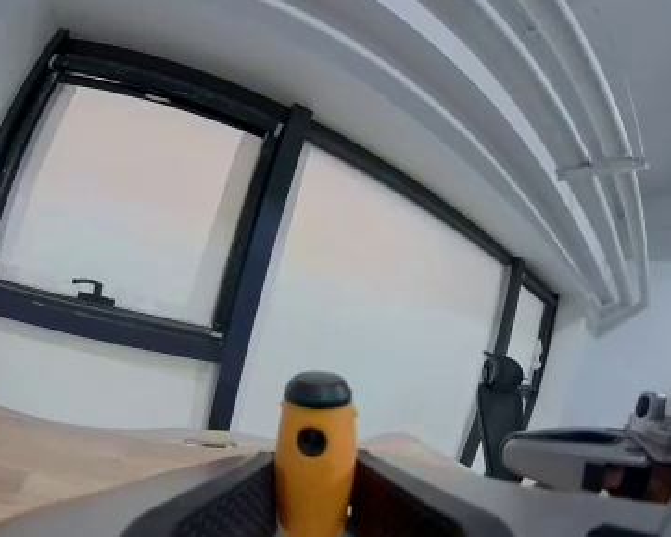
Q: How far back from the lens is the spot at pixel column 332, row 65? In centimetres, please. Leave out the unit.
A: 71.1
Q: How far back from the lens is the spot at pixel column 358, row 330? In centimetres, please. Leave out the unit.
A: 110.2
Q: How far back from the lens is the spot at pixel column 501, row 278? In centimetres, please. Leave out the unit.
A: 170.8
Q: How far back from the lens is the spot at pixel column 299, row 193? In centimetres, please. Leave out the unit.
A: 98.9
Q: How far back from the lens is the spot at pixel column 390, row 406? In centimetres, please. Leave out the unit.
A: 118.7
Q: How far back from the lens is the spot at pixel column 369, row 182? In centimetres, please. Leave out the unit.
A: 115.6
